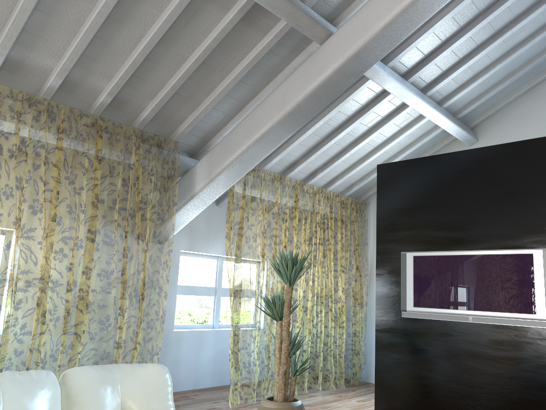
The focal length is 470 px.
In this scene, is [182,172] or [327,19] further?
[182,172]

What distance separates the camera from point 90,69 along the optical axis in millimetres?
3797

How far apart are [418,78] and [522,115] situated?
5.63 ft

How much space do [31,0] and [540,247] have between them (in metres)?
4.28

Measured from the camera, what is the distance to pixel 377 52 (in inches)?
147

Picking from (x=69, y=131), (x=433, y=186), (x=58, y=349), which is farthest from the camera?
(x=69, y=131)

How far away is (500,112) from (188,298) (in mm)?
4597

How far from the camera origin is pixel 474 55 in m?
4.97

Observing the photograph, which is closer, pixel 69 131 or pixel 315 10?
pixel 315 10

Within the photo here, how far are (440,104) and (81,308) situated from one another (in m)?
10.3

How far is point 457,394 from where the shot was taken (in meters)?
4.22

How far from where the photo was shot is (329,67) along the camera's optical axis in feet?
12.4

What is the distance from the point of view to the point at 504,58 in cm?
518

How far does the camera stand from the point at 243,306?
11.3 meters

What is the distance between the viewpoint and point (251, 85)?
4.47 m

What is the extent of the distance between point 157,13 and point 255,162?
1.60m

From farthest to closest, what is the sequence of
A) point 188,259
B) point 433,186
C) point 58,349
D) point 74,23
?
point 58,349 > point 188,259 > point 433,186 > point 74,23

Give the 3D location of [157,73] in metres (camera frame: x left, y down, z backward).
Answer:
(0.99, -1.12, -4.02)

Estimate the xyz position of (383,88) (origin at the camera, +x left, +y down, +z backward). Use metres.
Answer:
(-1.18, -1.25, -5.09)

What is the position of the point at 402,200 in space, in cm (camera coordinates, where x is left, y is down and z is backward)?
(-135, -4, -492)

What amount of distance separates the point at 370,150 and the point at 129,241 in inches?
212

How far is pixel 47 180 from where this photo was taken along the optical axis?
8.95m

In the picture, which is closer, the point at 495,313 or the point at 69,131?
the point at 495,313
